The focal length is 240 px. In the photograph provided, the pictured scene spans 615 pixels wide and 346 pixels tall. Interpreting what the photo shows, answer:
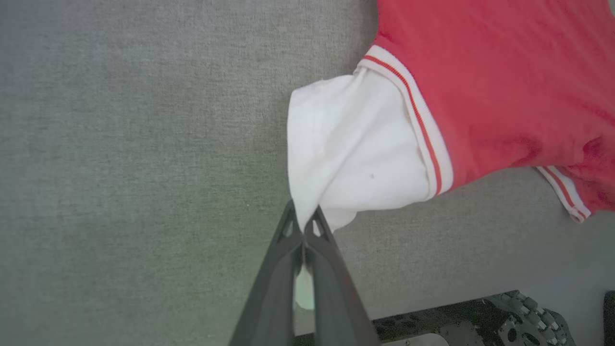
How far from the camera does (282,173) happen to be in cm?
15.8

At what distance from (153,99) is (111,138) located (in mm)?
35

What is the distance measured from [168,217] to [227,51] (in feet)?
0.38

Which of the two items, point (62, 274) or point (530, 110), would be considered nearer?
point (62, 274)

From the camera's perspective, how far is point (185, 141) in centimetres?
14.8

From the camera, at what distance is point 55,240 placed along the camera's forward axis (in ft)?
0.44

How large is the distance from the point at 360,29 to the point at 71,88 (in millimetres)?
199

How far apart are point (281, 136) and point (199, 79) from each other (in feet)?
0.21

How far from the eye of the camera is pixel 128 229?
14.2 cm

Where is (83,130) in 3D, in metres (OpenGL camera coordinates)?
(-0.138, 0.022, -0.141)

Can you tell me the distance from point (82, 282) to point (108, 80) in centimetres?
12.6

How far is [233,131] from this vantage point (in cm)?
15.3

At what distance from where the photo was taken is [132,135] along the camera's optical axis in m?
0.14

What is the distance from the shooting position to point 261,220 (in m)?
0.15

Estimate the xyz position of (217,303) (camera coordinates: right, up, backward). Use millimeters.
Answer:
(-57, -89, -151)

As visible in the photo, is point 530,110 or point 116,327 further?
point 530,110

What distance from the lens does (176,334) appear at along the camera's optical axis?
145 millimetres

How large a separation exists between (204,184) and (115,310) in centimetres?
9.6

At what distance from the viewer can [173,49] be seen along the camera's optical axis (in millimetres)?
153

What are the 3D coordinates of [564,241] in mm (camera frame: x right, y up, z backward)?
(247, -72, -211)
